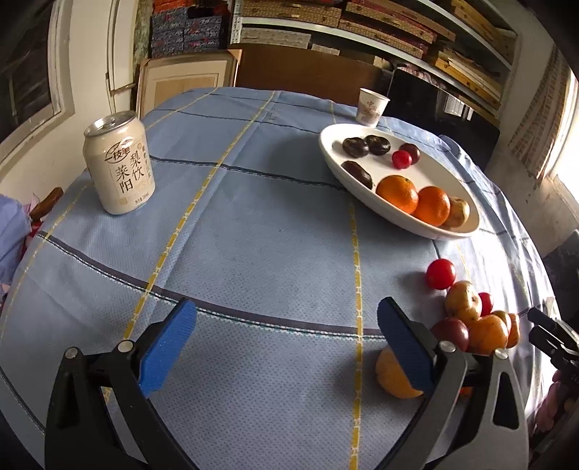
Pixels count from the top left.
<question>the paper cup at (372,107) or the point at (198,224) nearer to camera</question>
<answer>the point at (198,224)</answer>
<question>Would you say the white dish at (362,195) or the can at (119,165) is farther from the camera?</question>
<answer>the white dish</answer>
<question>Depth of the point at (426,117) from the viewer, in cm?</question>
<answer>100.9 centimeters</answer>
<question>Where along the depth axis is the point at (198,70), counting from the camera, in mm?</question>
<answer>926 millimeters</answer>
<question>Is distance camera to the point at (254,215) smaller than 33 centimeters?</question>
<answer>yes</answer>
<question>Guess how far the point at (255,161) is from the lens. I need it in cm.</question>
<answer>26.6 centimeters</answer>
